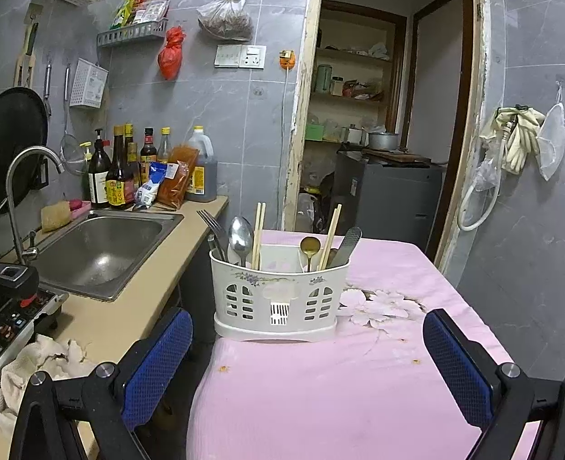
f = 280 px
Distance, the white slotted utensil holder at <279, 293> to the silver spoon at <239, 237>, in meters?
0.102 meters
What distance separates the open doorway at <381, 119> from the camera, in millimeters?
2102 millimeters
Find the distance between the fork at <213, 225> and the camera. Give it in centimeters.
37.2 centimeters
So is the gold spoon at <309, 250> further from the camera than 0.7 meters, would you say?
no
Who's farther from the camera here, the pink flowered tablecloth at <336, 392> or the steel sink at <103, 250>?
the steel sink
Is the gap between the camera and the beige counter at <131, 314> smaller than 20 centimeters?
no
